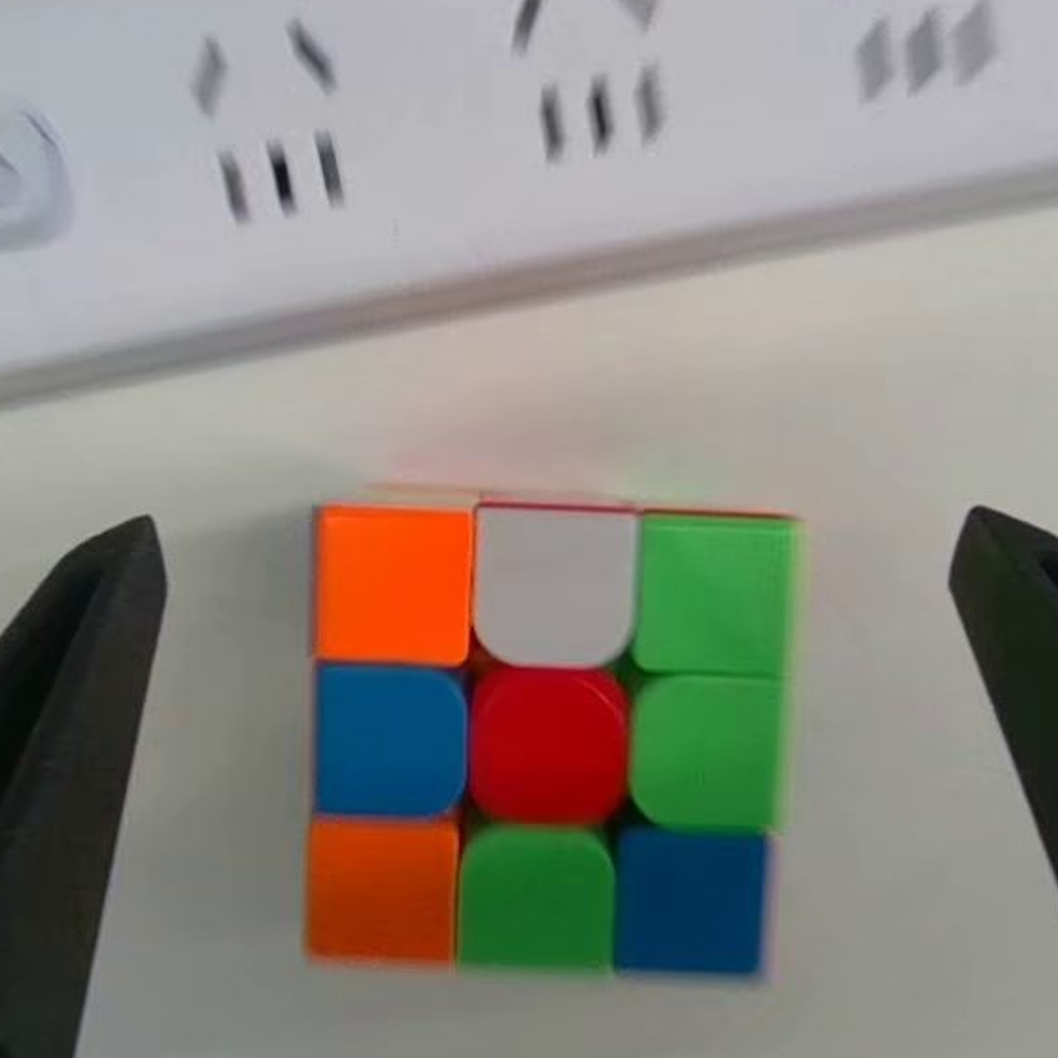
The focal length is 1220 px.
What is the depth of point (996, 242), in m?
0.196
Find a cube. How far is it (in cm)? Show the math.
Position in the image: (684, 873)
Opposite edges: (619, 897), (766, 906)
Size in pixels = sqrt((766 - 619)**2 + (906 - 897)**2) = 147 px
Actual size ~ 1.8 cm
Depth = focal length * actual size / size in pixels = 1220 * 1.8 / 147 = 14.9 cm
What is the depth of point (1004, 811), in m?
0.204
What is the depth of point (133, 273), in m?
0.166
